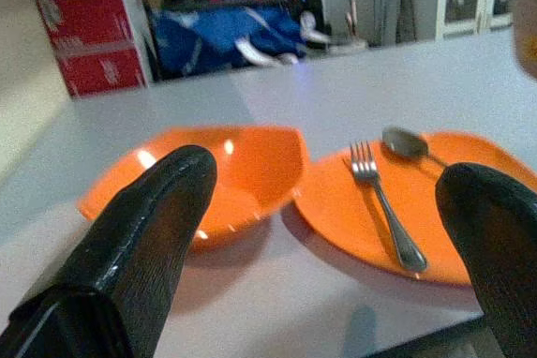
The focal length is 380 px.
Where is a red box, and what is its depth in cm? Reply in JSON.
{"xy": [107, 71], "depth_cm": 78.9}
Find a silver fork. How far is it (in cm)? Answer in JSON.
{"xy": [410, 259], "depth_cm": 26.1}
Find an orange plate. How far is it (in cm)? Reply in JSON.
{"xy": [340, 208], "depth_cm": 33.1}
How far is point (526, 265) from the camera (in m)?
0.068
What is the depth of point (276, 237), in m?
0.311
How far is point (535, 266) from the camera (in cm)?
6.6
